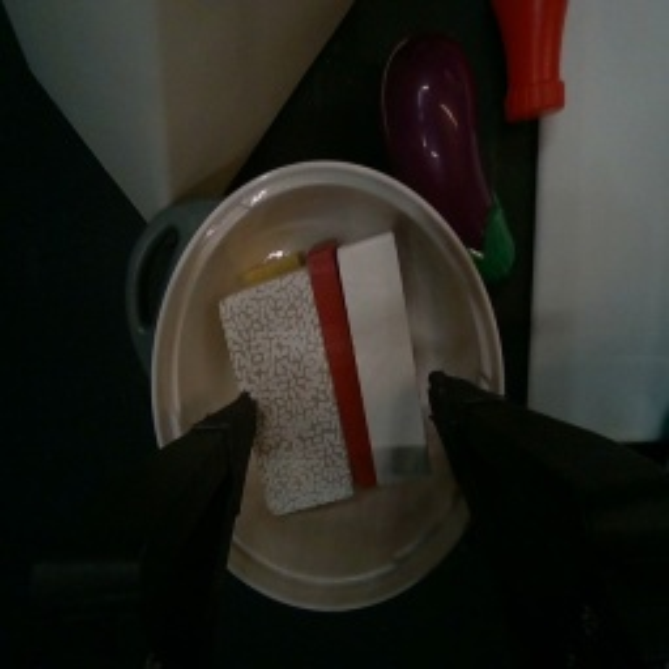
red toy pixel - (x=531, y=53)
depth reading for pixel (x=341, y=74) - 160 millimetres
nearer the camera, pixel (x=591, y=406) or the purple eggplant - The purple eggplant
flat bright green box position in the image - Not in frame
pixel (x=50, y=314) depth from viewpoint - 180 millimetres
